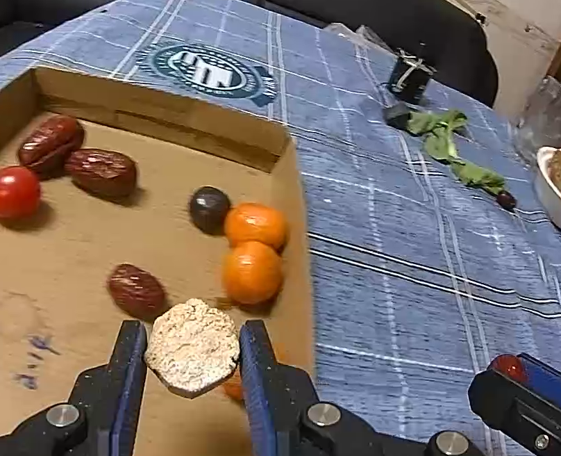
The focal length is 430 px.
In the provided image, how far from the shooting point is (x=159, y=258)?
0.23 m

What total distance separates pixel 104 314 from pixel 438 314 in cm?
22.3

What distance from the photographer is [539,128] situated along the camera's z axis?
0.60m

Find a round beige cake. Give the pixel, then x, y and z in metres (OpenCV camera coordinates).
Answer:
[192, 357], at (-0.024, 0.036, 0.114)

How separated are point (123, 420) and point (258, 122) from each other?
25.9 cm

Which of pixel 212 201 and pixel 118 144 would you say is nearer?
pixel 212 201

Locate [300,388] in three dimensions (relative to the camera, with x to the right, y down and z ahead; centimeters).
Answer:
(0.6, 3.6, 9.3)

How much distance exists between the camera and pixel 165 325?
0.12 m

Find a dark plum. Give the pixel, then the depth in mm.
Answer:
(209, 209), 250 mm

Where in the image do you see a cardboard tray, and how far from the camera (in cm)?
[293, 171], 28.3 cm

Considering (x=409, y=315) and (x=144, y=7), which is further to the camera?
(x=144, y=7)

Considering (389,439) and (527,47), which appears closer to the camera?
(389,439)

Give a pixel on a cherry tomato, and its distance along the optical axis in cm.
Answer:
(13, 192), 18.9 cm

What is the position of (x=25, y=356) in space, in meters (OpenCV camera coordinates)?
(-0.109, 0.058, 0.156)

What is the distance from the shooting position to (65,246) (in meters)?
0.21

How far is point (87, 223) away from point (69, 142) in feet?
0.19

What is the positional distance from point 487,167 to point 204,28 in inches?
16.88

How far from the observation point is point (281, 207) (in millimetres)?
280

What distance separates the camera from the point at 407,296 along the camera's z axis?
0.29 metres

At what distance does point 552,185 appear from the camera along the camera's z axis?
0.48m

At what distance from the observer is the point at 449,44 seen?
131.0cm
